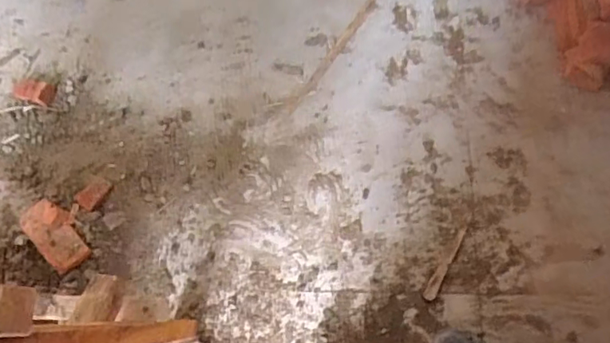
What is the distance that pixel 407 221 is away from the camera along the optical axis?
4.044 ft

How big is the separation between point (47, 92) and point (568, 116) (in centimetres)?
120.0

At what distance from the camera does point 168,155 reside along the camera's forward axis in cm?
126.6

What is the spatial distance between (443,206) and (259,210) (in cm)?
40.5

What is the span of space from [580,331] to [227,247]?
76.0 cm

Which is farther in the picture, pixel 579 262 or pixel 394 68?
pixel 394 68

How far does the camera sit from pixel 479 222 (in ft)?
4.004

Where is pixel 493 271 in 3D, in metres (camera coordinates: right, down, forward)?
(0.403, 0.215, 1.199)

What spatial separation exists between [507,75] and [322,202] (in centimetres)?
53.2

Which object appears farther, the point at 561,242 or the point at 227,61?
the point at 227,61

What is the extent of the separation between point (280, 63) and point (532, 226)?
68.2 cm

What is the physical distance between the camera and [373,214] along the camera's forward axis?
1.232 m

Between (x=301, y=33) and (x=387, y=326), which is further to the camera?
(x=301, y=33)

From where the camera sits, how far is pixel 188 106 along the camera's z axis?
1330 millimetres

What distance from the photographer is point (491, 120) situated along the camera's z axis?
1.296 meters

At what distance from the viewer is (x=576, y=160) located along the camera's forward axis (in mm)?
1260

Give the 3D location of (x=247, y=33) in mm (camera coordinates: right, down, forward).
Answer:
(-138, -333, 1352)

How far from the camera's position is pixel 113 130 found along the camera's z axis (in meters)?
1.283

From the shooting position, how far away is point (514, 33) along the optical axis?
4.368 ft

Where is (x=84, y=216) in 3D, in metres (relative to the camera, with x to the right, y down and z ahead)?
(-0.473, 0.097, 1.198)

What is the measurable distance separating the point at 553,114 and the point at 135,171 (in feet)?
3.151
